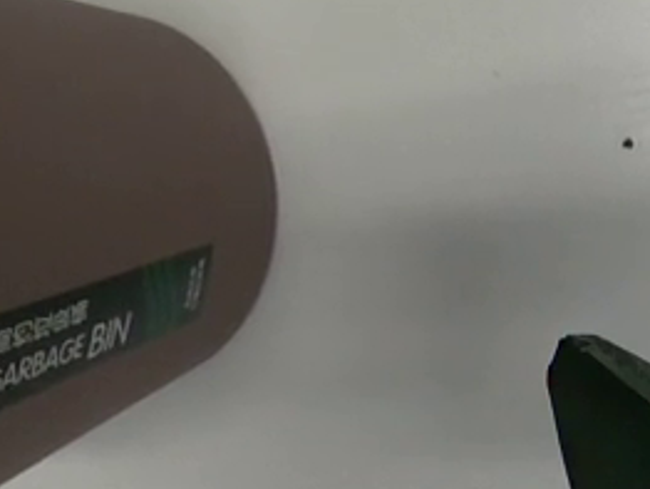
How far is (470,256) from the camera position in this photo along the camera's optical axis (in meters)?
0.353

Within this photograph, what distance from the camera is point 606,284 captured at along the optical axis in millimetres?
334

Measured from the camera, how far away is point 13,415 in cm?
24.7

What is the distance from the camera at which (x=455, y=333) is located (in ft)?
1.179

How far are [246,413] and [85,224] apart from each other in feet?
0.527

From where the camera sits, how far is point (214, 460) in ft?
1.348

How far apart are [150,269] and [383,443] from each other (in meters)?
0.131

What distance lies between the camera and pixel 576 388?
142 millimetres

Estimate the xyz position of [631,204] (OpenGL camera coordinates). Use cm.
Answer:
(10.1, 1.3, -32.8)

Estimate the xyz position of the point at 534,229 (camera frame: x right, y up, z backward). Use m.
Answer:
(0.072, 0.005, -0.342)

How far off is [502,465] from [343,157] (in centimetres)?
12.6

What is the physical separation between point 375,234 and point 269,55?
0.080 m

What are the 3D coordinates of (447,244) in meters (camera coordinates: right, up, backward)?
(0.044, 0.000, -0.356)

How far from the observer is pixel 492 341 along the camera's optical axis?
354 mm

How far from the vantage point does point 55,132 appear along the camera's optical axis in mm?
256

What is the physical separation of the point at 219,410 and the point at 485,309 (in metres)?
0.123

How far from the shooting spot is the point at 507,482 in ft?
1.179

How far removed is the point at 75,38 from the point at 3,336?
0.105 metres
